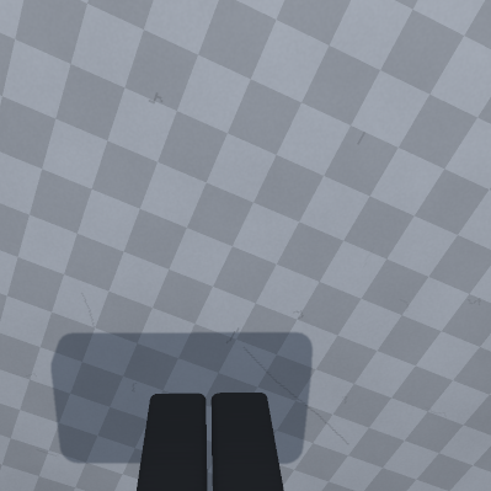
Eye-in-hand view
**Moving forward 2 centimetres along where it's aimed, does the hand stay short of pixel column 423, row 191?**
yes

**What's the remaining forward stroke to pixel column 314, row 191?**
The forward offset of pixel column 314, row 191 from the gripper's fingertips along the gripper's pointing direction is 5 centimetres.

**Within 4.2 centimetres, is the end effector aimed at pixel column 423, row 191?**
no

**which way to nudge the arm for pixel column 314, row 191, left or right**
Relative to my fingers, pixel column 314, row 191 is on my right.

